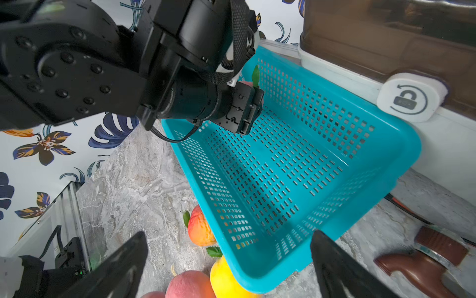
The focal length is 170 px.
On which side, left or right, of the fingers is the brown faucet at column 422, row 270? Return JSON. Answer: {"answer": "right"}
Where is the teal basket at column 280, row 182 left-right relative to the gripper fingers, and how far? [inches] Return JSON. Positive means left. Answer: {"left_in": -3.7}
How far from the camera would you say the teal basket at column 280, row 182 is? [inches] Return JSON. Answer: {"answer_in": 12.7}
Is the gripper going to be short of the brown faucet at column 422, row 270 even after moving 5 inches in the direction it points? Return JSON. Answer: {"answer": false}
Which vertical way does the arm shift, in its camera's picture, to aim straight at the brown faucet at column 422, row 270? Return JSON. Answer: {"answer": "down"}
